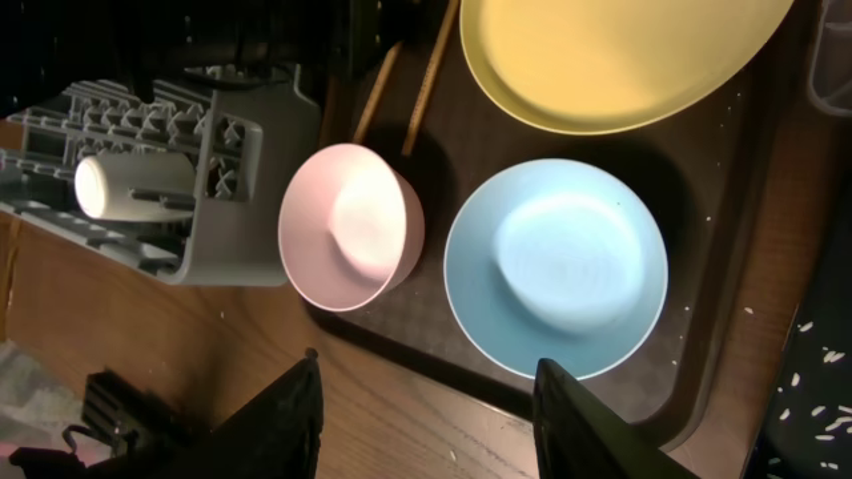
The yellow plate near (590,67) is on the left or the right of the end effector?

Right, judging by the image.

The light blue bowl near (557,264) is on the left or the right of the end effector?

Right, judging by the image.

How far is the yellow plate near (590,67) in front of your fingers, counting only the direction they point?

Estimated 0.217 metres.

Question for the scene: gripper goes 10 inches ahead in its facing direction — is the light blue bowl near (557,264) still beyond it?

no

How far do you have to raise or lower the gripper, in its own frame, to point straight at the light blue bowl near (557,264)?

Shift 0.057 metres down.

